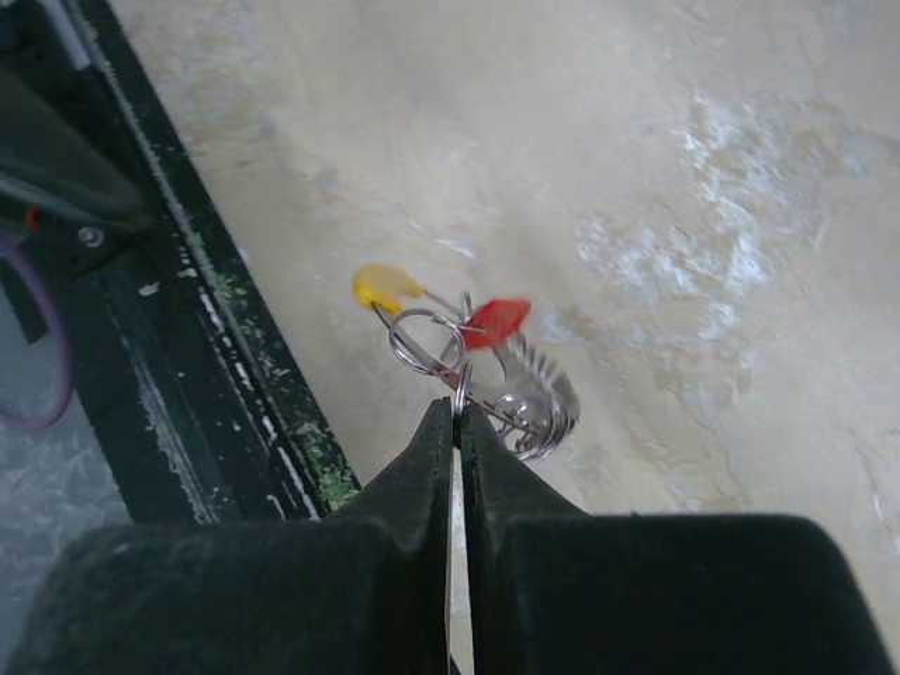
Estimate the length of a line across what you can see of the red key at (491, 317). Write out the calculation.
Physical size ≈ 2.2 cm
Endpoints: (482, 307), (508, 336)
Apparent size = √((508 − 482)² + (336 − 307)²) = 39 px
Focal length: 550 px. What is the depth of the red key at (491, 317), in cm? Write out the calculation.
Depth = focal length × physical size ÷ apparent size = 550 × 2.2 ÷ 39 = 31.0 cm
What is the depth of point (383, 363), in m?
0.32
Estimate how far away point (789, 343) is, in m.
0.28
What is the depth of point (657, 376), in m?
0.29
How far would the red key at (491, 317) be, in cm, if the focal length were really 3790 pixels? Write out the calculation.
Depth = focal length × physical size ÷ apparent size = 3790 × 2.2 ÷ 39 = 213.8 cm
